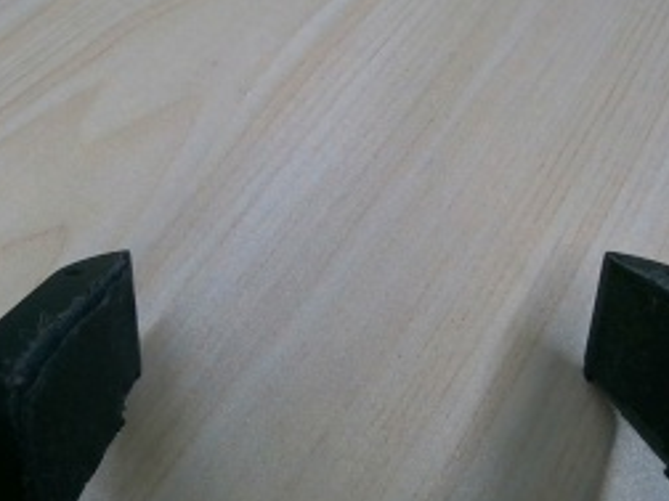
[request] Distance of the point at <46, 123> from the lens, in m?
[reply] Somewhere near 0.129 metres.
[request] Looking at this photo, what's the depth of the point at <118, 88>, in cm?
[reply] Close to 13.5 centimetres.
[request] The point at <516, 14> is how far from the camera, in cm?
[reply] Maybe 15.1 centimetres.
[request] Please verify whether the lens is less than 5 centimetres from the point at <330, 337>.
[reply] No.
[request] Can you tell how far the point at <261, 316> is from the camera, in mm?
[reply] Estimated at 110 millimetres.
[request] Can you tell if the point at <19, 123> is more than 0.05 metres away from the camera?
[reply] Yes.
